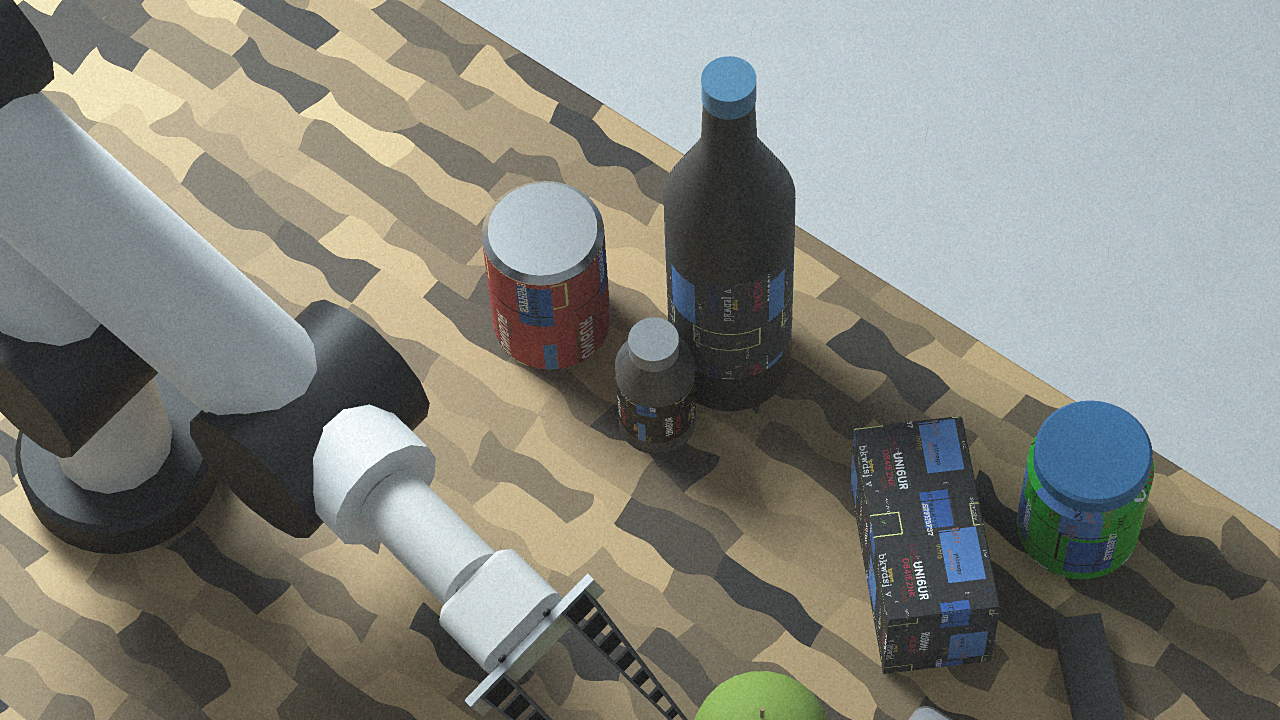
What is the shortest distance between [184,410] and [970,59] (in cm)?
124.1

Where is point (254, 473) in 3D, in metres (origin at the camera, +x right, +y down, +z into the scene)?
(-0.214, 0.063, 1.650)

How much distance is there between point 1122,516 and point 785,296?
23.6cm

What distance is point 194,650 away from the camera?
177.2 centimetres

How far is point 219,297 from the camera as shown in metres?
1.609

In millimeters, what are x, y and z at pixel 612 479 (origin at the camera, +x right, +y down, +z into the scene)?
(-17, 73, 1822)

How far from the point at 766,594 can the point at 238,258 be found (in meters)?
0.414

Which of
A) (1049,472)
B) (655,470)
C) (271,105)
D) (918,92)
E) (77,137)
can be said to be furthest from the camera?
(918,92)

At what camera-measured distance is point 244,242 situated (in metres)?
1.916

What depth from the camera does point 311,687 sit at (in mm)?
1758

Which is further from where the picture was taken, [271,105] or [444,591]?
[271,105]

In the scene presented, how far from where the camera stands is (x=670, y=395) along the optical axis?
5.808 ft

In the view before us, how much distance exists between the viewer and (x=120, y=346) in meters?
1.667

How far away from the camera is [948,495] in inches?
67.96

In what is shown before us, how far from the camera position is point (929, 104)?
2831 millimetres

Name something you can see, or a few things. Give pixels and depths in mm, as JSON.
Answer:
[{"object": "jar", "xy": [1085, 490], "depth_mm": 1696}, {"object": "can", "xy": [547, 274], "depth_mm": 1768}]

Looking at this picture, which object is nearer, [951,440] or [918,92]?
[951,440]

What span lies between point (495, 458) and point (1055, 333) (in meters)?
0.990
